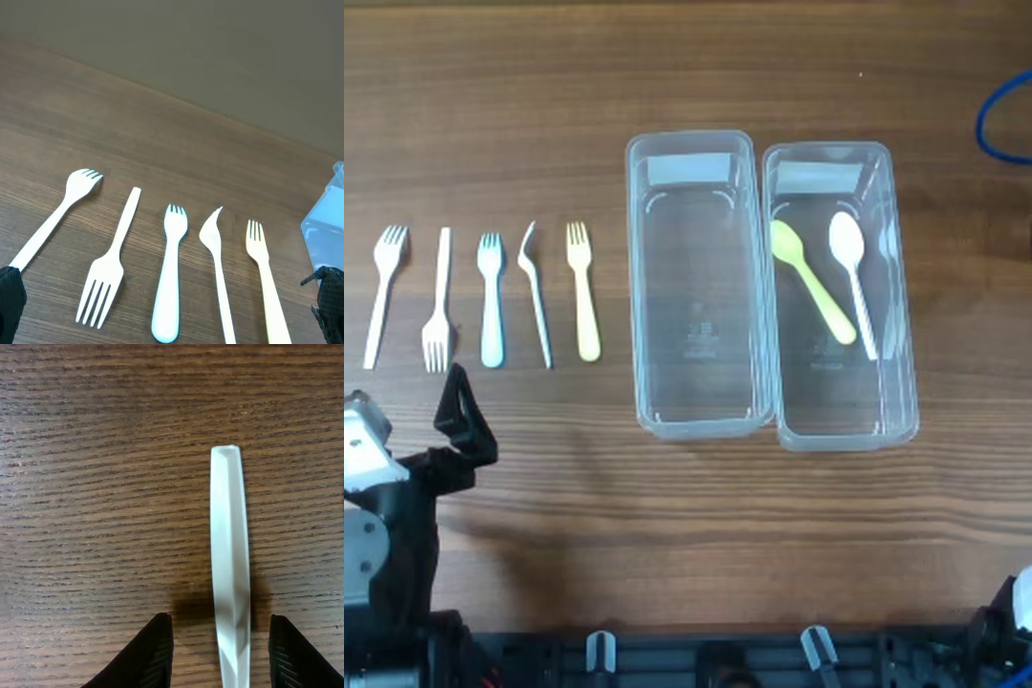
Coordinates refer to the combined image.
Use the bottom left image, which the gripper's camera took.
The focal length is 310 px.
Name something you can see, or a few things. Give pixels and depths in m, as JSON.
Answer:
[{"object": "white spoon", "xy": [230, 535], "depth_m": 0.089}, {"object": "bench", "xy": [61, 487], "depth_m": 0.093}]

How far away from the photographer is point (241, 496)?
0.281ft

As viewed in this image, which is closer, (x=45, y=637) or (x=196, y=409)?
(x=196, y=409)

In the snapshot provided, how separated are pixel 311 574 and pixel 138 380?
7.5 cm

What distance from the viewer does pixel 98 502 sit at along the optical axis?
3.67 inches

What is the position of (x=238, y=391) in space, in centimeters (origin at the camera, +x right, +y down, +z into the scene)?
(1.7, -3.3, 7.9)

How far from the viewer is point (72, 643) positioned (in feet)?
0.355

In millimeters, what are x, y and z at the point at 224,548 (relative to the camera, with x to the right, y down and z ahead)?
(16, 10, 90)

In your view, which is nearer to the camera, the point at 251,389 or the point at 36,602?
the point at 251,389

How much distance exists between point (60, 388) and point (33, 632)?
76 mm

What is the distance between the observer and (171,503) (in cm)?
9.0

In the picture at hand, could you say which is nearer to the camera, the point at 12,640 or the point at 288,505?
the point at 288,505

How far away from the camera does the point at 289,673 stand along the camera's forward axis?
67 mm

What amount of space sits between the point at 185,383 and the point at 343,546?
2.57 inches

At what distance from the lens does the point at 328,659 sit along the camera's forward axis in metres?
0.099

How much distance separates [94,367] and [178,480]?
0.036 m

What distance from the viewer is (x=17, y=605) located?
0.106m

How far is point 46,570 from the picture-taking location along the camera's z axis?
10.1 cm
